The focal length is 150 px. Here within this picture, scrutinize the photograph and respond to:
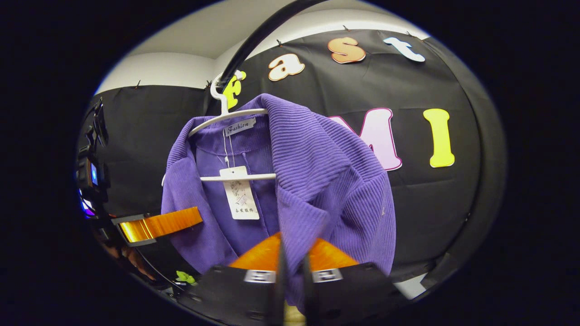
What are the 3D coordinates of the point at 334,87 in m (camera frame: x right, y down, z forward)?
(0.195, -0.407, 0.546)

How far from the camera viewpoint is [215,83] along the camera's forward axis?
0.551 feet

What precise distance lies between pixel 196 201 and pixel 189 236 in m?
0.059

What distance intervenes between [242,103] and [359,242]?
3.086 feet

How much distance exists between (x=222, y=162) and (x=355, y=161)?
0.176 m

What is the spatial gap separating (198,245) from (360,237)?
0.688 feet

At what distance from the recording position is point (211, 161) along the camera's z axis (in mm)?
198

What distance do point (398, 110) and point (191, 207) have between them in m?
0.686

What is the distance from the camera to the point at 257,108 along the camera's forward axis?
0.159m

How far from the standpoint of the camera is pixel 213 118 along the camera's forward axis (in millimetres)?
170

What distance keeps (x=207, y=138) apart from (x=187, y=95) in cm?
125.3

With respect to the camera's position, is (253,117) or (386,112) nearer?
(253,117)

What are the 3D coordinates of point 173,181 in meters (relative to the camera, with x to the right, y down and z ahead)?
(-0.166, 0.023, 0.153)

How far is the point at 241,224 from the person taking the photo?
196 millimetres

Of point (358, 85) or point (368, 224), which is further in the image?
point (358, 85)

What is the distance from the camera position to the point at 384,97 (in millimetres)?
439

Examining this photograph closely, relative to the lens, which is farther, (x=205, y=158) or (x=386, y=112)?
(x=386, y=112)

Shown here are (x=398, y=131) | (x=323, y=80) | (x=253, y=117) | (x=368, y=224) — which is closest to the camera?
(x=368, y=224)

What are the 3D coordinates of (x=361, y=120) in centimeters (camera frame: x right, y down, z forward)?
(27.3, -20.2, 48.8)

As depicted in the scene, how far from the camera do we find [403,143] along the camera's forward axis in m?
0.415

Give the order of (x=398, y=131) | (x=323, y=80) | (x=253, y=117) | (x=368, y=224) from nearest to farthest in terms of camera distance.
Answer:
1. (x=368, y=224)
2. (x=253, y=117)
3. (x=398, y=131)
4. (x=323, y=80)

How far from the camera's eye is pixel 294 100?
2.102 feet

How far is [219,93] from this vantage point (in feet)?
0.609
